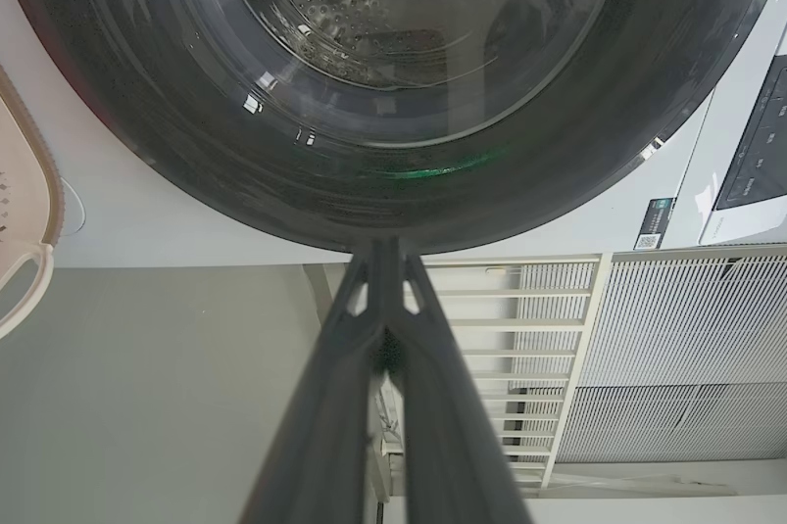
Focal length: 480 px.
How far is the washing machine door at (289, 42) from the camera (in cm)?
32.8
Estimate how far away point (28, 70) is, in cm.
38.2
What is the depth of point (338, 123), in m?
0.41
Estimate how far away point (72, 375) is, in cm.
61.7
